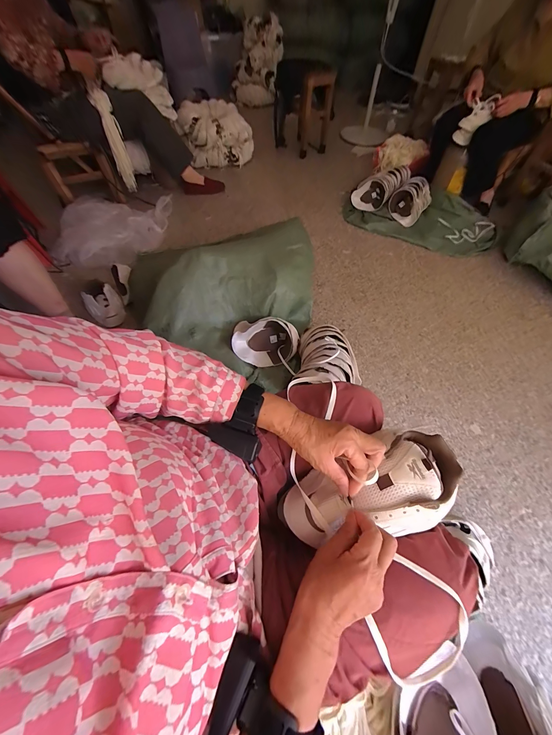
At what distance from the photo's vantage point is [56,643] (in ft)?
0.478

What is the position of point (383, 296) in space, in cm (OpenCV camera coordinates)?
(47.9, -31.1, 117.7)

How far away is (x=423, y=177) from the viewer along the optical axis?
151.5cm

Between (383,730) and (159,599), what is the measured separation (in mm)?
679

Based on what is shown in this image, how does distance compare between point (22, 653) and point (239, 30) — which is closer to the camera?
point (22, 653)

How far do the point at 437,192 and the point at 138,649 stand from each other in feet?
6.636

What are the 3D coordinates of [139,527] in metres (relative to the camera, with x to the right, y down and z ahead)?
(-0.100, 0.119, 0.196)

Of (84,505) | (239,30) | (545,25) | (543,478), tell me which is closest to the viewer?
(84,505)

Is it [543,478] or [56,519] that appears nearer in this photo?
[56,519]

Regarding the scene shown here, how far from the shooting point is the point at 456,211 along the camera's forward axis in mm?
1467

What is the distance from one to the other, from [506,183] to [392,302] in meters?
1.160

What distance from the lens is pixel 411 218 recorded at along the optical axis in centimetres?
143.6

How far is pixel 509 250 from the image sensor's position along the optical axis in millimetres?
1274

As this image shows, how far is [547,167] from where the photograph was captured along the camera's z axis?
4.524 feet

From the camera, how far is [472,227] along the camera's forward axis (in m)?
1.421

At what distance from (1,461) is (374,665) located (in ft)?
1.317

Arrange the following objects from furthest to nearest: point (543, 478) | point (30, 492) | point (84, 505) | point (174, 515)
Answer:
point (543, 478)
point (174, 515)
point (84, 505)
point (30, 492)

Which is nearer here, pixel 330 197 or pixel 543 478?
pixel 543 478

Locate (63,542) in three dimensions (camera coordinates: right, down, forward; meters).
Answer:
(-0.131, 0.108, 0.165)

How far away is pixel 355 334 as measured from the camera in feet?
3.496

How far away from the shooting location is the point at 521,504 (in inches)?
28.66

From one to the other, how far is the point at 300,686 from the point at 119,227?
1566mm

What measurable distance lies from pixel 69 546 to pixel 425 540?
38.2 cm
